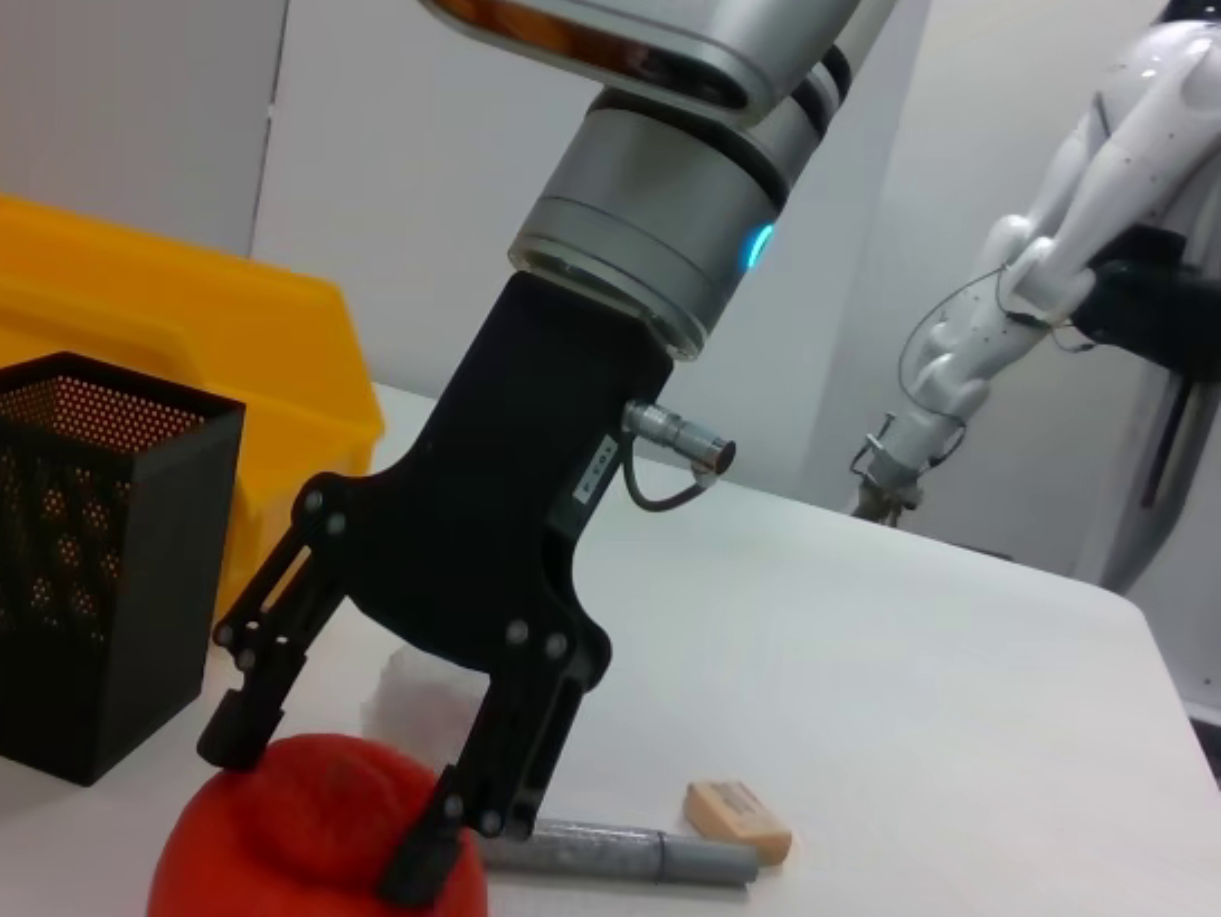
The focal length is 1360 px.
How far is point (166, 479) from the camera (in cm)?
41.1
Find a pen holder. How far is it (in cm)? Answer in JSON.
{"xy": [74, 475], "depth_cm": 39.4}
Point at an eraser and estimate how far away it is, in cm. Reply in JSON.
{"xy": [725, 810], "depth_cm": 45.4}
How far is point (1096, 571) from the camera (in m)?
2.07
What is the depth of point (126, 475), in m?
0.39
